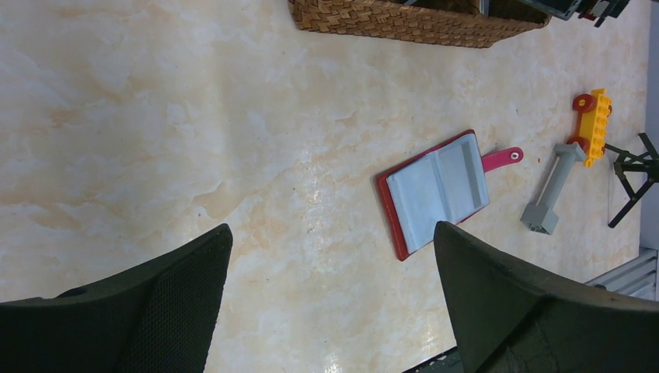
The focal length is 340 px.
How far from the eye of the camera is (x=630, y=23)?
1.877 ft

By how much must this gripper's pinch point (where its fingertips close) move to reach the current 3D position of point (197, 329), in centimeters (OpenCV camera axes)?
(-4.5, 2.7, -4.0)

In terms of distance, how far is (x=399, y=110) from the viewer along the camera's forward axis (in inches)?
14.44

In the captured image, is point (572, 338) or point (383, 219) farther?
point (383, 219)

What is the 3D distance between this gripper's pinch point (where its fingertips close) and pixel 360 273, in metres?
0.228

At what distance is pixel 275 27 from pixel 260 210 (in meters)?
0.164

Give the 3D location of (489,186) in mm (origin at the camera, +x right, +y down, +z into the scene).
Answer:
(205, -1, 445)

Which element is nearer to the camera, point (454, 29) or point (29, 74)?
point (29, 74)

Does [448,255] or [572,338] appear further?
[448,255]

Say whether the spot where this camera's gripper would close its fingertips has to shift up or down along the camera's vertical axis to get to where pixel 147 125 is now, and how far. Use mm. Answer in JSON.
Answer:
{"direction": "up", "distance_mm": 67}

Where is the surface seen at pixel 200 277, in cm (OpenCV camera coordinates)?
(-4.5, 3.0, 11.2)

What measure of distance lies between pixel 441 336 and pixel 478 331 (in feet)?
1.221

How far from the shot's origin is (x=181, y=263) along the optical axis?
0.324ft

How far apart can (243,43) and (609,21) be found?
0.603 metres

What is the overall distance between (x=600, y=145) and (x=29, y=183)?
67.8cm

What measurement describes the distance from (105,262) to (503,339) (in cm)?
27.7

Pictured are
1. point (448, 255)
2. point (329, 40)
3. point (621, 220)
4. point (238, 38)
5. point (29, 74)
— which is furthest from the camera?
point (621, 220)

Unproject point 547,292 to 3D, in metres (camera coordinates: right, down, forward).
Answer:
(0.047, 0.023, 0.074)

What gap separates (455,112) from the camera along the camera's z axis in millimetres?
405

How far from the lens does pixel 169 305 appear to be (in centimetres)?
9.1

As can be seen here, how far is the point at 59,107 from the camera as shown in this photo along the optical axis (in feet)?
0.767

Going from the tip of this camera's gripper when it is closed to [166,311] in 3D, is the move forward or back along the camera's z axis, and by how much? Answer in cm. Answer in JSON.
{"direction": "back", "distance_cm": 5.9}

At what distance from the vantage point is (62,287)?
0.244 meters

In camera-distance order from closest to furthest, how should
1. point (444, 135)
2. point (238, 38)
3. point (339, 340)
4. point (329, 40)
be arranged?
1. point (238, 38)
2. point (329, 40)
3. point (339, 340)
4. point (444, 135)

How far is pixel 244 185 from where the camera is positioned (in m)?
0.298

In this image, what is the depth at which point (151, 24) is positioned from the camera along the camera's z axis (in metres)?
0.254

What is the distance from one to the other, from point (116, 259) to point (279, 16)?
0.243 m
